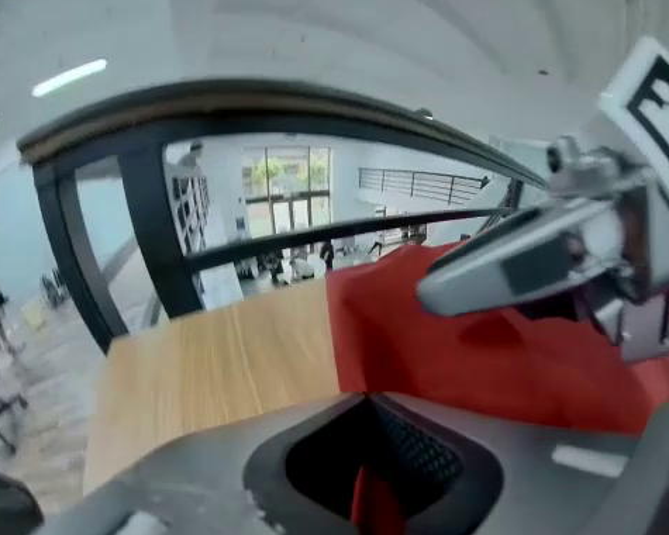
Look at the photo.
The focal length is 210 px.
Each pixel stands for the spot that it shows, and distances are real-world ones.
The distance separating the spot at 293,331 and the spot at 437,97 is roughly 676.8 centimetres.
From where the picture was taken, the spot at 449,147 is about 44.8 centimetres away.
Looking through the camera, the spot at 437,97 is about 444.7 centimetres away.
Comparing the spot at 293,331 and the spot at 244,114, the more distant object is the spot at 244,114.
